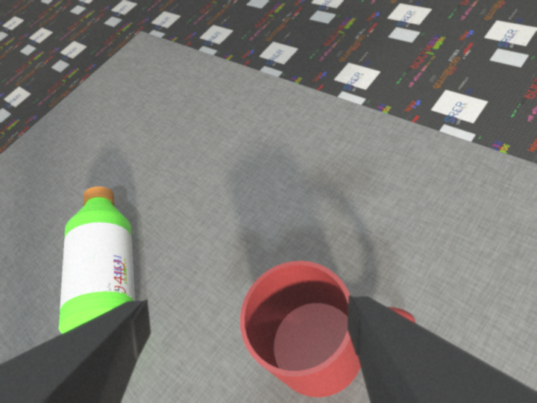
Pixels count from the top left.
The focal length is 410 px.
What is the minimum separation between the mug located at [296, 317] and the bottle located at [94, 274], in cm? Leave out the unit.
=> 12
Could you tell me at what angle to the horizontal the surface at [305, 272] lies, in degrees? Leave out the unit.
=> 90
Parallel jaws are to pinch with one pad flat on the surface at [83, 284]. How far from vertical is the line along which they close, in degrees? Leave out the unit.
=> 10
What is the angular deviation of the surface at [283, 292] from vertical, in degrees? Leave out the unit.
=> 0
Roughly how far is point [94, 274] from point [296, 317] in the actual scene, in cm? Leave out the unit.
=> 17
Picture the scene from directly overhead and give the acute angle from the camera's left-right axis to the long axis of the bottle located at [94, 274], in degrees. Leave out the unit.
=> 75
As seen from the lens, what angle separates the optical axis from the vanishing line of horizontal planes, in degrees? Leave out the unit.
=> 53
